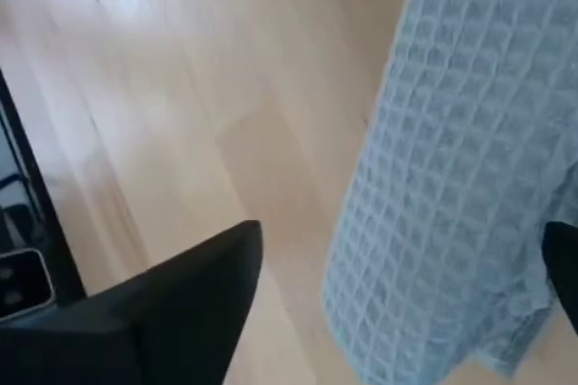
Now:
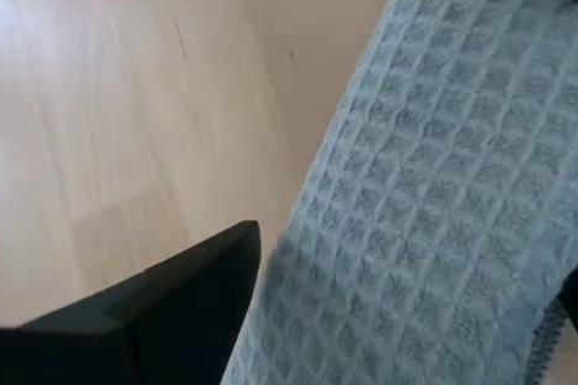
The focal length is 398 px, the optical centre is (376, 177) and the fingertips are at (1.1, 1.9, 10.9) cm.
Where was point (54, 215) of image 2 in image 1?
[204, 131]
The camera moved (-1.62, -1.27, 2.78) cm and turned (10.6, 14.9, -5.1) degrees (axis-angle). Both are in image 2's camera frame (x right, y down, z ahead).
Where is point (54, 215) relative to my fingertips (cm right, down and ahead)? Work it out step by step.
Match in image 1: (204, 131)
Lens distortion: small
Corrected for the turn = (204, 131) rotated by (-10.6, -14.9, 5.1) degrees = (67, 181)
Disparity in y = 181 - 215 = -34 px
Pixels from centre = 181 - 177 = 4 px
Depth = (focal length × move down - pixels from centre × move ahead) / disparity = (398 × (-1.27) - 4 × 2.78) / (-34) = (-505.46 - 11.12) / (-34) = -516.58 / (-34) = 15.2 cm
Right of the camera ≈ -12.5 cm
Down from the camera ≈ 1.5 cm
Offset = (right, down, depth) - fingertips = (-12.5, 1.5, 15.2) - (1.1, 1.9, 10.9) = (-13.6, -0.4, 4.3) cm
Between the fingers? no
